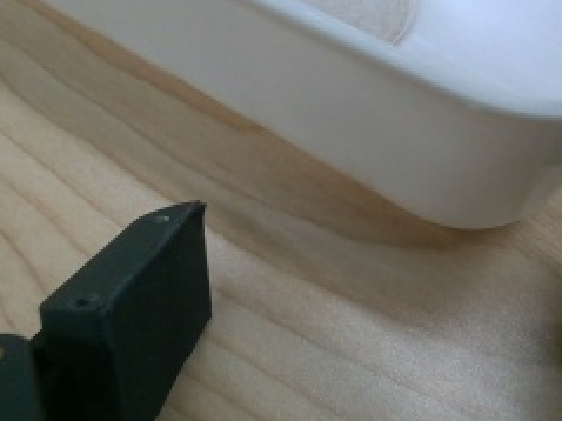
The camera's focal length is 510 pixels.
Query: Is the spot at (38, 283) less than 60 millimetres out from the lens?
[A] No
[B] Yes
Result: [A]
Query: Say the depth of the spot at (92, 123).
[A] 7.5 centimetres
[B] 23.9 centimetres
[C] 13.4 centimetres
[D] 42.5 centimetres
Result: [C]
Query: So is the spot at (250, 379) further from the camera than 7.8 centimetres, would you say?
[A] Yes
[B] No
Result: [A]
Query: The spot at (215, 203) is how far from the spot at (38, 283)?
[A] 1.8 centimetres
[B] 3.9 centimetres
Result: [B]
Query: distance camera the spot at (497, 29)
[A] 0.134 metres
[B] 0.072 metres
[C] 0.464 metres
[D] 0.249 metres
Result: [A]
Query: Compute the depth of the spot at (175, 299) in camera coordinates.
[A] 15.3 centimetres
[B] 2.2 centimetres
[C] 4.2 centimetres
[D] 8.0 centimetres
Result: [D]
